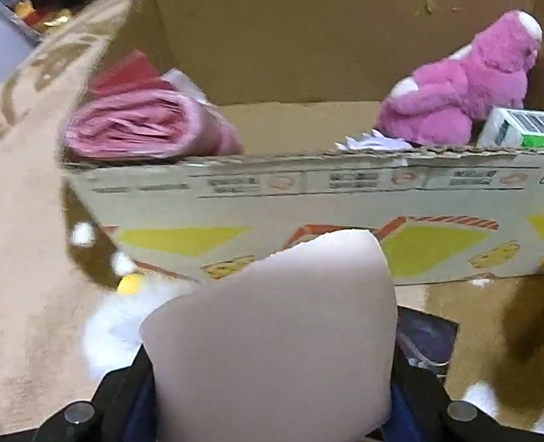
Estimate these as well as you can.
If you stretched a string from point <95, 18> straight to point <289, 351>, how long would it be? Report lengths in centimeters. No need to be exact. 52
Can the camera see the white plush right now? yes
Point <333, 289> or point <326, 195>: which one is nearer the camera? point <333, 289>
